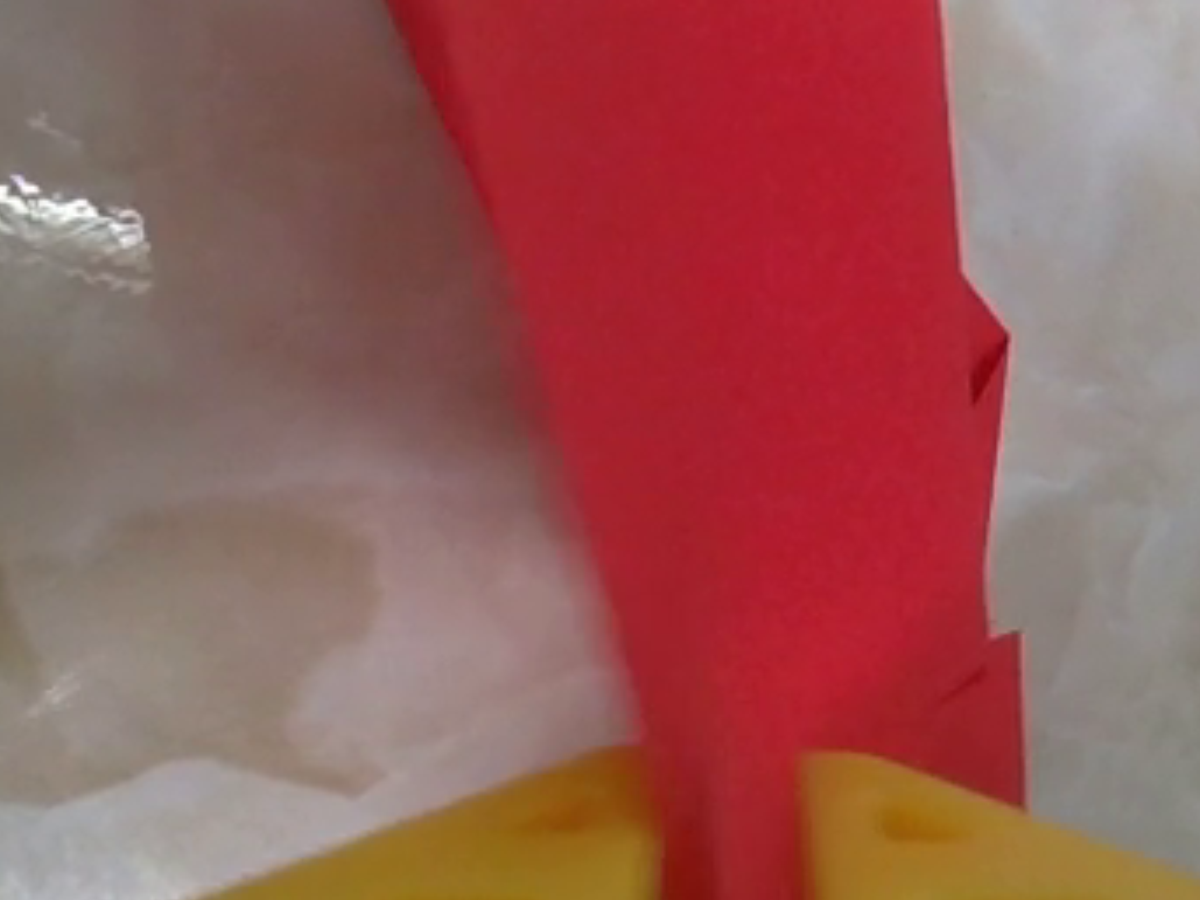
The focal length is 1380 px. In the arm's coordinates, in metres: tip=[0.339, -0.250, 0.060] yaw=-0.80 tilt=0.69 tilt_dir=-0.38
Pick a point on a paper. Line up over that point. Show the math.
Paper: pixel (715, 229)
Where the gripper would land: (442, 595)
Offset right in the picture ≈ 0.029 m
Offset up in the picture ≈ 0.034 m
Picture right, in the arm's axes = (cos(yaw), sin(yaw)) = (cos(-0.80), sin(-0.80)) = (0.697, -0.717)
Picture up, in the arm's axes = (-sin(yaw), cos(yaw)) = (0.717, 0.697)
Move = offset right × picture right + offset up × picture up = 0.029 × (0.697, -0.717) + 0.034 × (0.717, 0.697) = (0.045, 0.003) m
Goal = tip + move = (0.339, -0.250) + (0.045, 0.003) = (0.384, -0.247) m
Distance to move = √(0.045² + 0.003²) = 0.045 m
Lined up already (within 0.02 m)? 0.045 ≥ 0.02, so no
